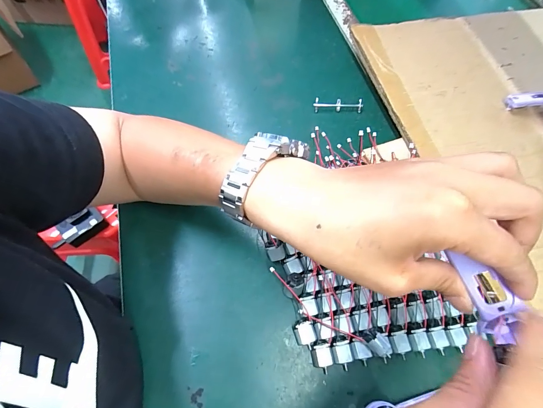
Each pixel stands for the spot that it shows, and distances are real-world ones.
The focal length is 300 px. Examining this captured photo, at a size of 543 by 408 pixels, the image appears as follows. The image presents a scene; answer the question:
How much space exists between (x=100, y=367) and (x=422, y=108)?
48.2 cm

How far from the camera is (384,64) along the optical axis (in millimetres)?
459

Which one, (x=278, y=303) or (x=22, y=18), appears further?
(x=22, y=18)

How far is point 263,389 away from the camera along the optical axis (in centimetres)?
29.2

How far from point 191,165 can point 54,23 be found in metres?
1.950

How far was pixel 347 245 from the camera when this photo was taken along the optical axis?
0.165m

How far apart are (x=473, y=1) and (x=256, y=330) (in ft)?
3.335

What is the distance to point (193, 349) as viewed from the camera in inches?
12.05

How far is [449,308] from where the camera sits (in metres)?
0.314

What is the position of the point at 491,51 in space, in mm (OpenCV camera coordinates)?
(358, -248, 488)

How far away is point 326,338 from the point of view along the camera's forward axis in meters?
0.298

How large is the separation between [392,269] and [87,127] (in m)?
0.271

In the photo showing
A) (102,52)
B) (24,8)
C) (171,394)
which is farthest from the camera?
(24,8)

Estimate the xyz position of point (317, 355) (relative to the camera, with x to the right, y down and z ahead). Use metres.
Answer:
(0.045, 0.148, 0.293)

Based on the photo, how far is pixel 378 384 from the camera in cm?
29.0

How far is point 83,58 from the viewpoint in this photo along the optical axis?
5.450 feet

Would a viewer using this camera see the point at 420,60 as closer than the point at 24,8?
Yes

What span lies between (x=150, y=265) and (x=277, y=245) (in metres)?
0.149

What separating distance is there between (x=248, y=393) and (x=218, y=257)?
14.1cm

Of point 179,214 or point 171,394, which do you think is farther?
point 179,214

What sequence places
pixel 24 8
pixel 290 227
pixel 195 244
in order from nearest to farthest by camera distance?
pixel 290 227
pixel 195 244
pixel 24 8

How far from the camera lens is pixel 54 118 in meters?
0.247

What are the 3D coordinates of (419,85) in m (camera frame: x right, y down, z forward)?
(0.218, -0.175, 0.442)
